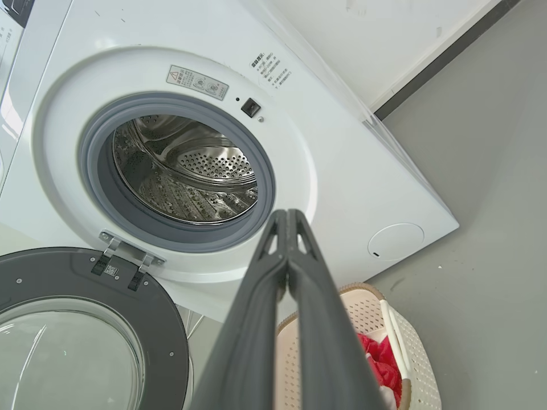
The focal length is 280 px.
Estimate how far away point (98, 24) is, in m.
0.34
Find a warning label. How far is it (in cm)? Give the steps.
Location: (182, 77)
Opposite edges: (168, 72), (226, 92)
Size in the image = sqrt((226 - 168)^2 + (92 - 72)^2) = 61 px
Real size: about 8.2 cm
Distance from the camera = focal length * real size / size in the image = 280 * 8.2 / 61 = 37.6 cm
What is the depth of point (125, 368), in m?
0.52
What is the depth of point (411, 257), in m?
0.64
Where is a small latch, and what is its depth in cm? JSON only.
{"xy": [121, 249], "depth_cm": 59.1}
